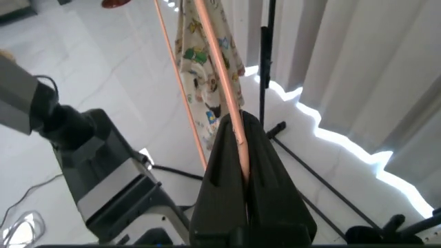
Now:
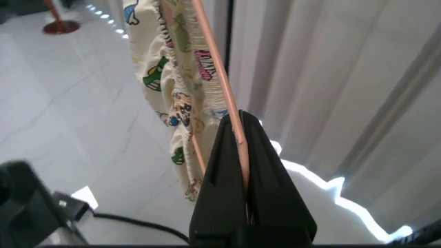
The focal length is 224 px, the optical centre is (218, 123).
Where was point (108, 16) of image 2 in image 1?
out of view
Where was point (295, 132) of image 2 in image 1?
[341, 102]
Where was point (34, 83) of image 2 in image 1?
[97, 53]
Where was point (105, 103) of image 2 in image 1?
[155, 71]
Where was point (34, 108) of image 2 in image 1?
[98, 75]
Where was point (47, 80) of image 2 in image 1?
[107, 50]
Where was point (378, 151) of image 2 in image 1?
[434, 123]
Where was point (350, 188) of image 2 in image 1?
[397, 162]
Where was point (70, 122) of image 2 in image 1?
[127, 87]
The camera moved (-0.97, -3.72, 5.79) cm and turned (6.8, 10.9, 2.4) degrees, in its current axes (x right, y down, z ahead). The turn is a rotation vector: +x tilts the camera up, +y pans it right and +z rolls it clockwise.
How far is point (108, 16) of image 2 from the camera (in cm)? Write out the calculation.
Match in image 1: out of view, so can't triangulate
Depth ~ 263.3 cm
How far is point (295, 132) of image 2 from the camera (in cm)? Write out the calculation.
Match in image 1: (341, 102)
Lens distortion: small
With the camera's turn undone = (341, 102) rotated by (-6.8, -10.9, -2.4) degrees = (289, 125)
Parallax in y = 125 - 132 = -7 px, too small to triangulate
Depth ~ 116.1 cm
